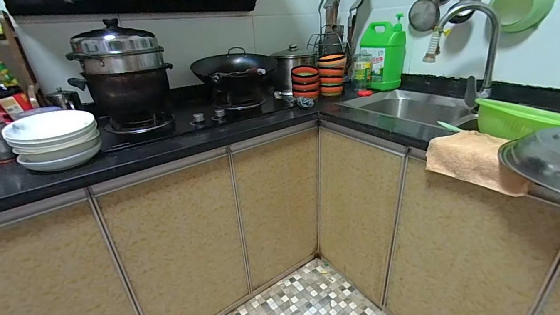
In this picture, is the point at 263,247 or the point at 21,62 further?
the point at 263,247

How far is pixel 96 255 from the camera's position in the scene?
76.1 centimetres

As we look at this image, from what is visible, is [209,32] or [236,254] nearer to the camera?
[236,254]

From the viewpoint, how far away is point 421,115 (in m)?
1.233

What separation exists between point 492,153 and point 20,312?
4.066ft

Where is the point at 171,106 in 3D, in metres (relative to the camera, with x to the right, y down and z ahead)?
(-0.401, -0.188, 1.030)

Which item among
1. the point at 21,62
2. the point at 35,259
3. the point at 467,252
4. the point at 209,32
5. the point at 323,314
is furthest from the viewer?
the point at 209,32

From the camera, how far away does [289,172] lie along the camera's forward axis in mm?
1123

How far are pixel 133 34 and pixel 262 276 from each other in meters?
1.076

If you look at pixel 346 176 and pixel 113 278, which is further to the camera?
pixel 346 176

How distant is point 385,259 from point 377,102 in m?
0.653

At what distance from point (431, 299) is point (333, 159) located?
0.589 meters

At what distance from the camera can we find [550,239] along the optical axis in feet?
1.988

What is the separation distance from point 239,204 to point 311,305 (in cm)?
57.7

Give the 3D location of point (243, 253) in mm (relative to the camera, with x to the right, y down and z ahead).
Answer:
(-146, 385, 1103)

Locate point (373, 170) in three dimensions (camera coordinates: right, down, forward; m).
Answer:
(0.326, 0.046, 0.957)

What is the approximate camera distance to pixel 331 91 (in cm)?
121.9

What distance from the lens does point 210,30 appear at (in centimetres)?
140.3

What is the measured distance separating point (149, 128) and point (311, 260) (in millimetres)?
983

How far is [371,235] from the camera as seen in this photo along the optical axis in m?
1.073

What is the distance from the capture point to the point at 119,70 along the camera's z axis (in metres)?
0.859

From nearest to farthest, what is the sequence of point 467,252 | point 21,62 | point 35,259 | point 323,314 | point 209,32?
point 35,259 → point 467,252 → point 21,62 → point 323,314 → point 209,32

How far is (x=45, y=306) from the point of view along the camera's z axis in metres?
0.745
